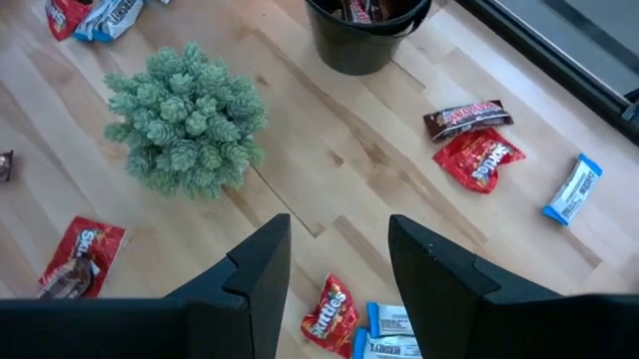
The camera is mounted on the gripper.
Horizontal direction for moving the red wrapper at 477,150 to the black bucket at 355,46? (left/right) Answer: left
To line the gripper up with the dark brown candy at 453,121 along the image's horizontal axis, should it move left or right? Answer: right
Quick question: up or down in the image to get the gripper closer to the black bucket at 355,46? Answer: up
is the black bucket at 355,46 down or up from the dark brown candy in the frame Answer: up
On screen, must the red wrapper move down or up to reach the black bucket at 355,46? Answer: up
